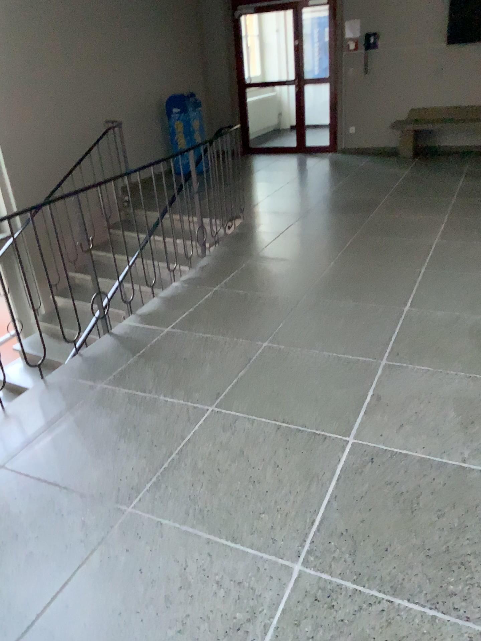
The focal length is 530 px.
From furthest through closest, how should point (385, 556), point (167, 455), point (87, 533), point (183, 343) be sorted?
1. point (183, 343)
2. point (167, 455)
3. point (87, 533)
4. point (385, 556)

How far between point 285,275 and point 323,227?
1.09 meters

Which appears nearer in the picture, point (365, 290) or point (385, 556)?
point (385, 556)

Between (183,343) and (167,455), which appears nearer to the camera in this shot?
(167,455)

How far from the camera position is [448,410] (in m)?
2.38

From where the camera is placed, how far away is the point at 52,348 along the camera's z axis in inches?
119

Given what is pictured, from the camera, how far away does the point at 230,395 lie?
8.68ft

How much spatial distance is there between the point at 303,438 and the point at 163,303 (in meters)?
1.76

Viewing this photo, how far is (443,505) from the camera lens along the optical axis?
6.24ft

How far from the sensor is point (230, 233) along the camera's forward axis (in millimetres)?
4898

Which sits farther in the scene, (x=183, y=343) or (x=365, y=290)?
(x=365, y=290)

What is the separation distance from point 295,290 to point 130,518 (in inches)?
84.2

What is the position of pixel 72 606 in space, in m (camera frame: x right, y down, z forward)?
(-0.53, 0.93, 1.68)

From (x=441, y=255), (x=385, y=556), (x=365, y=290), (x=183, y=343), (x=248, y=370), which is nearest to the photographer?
(x=385, y=556)

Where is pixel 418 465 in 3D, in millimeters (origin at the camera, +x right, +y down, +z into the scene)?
(705, 600, 2090)

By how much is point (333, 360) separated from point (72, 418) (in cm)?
137

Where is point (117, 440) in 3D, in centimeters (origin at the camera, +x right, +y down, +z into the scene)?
(-55, 58, 241)

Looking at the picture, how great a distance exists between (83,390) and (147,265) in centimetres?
190

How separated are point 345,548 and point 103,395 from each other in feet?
4.86

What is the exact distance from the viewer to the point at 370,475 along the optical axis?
2.06 meters

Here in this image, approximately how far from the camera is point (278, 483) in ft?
6.82

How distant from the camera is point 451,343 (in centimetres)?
291

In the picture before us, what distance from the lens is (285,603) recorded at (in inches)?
64.2
